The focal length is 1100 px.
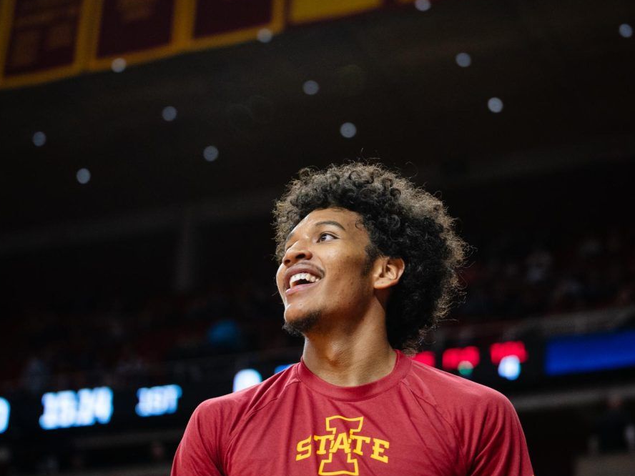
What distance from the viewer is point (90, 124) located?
20.1m

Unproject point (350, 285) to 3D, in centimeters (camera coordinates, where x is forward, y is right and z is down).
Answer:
(280, 8, 12)

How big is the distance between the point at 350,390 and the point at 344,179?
623mm

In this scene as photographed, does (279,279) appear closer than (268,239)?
Yes

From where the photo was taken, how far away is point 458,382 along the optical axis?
2.75 metres

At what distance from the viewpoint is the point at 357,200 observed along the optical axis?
2.99 meters

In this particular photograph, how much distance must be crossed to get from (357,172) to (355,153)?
17.7 meters

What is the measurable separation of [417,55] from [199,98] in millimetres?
3957

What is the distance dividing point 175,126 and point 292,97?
244cm

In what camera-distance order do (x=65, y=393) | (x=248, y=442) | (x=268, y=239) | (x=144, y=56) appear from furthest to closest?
(x=268, y=239) → (x=65, y=393) → (x=144, y=56) → (x=248, y=442)

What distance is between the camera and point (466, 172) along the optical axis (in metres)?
21.5

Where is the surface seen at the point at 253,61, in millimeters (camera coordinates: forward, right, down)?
(17605, -1021, -2825)

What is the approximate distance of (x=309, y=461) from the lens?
259 cm

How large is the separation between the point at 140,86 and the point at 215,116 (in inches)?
64.5

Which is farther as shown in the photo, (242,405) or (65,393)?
(65,393)

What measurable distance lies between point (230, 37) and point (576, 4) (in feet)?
18.2

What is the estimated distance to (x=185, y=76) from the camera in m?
18.3

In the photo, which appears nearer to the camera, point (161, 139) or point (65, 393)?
point (65, 393)

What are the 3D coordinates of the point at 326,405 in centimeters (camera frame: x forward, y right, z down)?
(271, 2, 41)

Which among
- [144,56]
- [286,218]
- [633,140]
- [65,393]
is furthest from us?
[633,140]

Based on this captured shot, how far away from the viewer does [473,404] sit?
8.62ft

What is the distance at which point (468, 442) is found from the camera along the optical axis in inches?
102

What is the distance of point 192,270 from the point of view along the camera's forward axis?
2389cm
